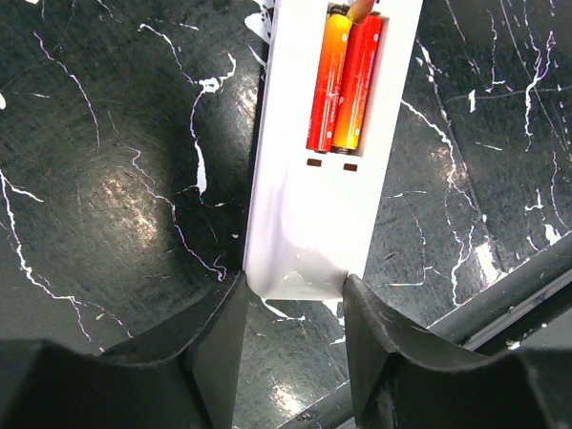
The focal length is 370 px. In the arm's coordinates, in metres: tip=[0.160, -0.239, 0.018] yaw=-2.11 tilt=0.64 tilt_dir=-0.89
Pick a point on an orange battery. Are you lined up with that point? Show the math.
Orange battery: at (364, 40)
Going straight down, the gripper lands at: (293, 281)
Offset right in the image ≈ 0.020 m
Offset up in the image ≈ 0.087 m
Image right, in the arm's axes = (cos(yaw), sin(yaw)) = (cos(-2.11), sin(-2.11)) = (-0.513, -0.858)
Image up, in the arm's axes = (-sin(yaw), cos(yaw)) = (0.858, -0.513)
Move = offset right * image right + offset up * image up = 0.020 * (-0.513, -0.858) + 0.087 * (0.858, -0.513) = (0.064, -0.062) m
New position = tip + move = (0.160, -0.239) + (0.064, -0.062) = (0.224, -0.301) m
Distance to move = sqrt(0.064^2 + (-0.062)^2) = 0.089 m
Lined up (within 0.02 m)? 0.089 >= 0.02, so no
